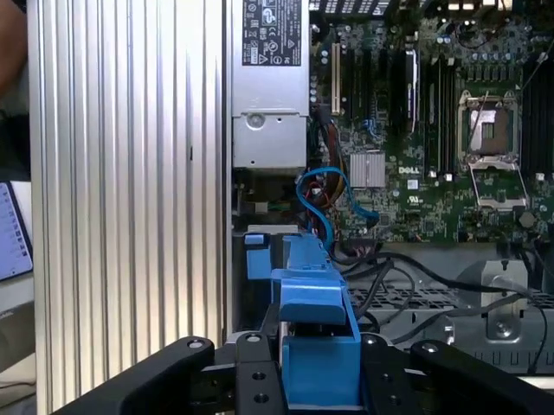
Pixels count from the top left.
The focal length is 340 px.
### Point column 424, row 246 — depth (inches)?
Point column 424, row 246 sits about 17.9in away.

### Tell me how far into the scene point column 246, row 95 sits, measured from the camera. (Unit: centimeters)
Its depth is about 28.9cm.

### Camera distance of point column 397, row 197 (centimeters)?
The camera is 43.8cm from point column 397, row 197.

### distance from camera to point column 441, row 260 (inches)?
17.9in.

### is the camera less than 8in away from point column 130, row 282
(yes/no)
No

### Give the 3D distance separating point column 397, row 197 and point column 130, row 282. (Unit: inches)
It's about 14.6in.

